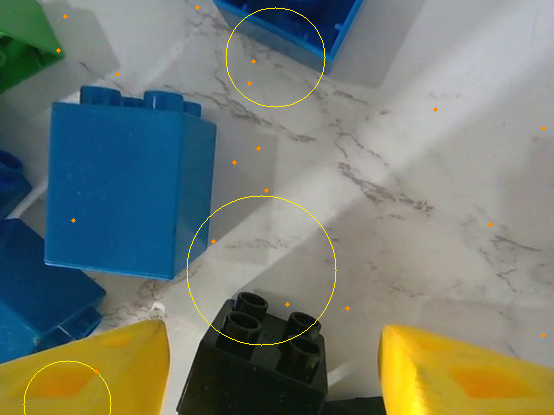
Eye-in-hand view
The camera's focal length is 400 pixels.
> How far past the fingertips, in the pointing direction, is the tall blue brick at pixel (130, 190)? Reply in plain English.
Around 1.2 centimetres to go.
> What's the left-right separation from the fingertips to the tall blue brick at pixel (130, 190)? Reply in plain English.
About 3.3 centimetres left, I think.
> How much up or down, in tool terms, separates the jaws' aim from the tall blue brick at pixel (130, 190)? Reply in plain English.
3.4 centimetres up.
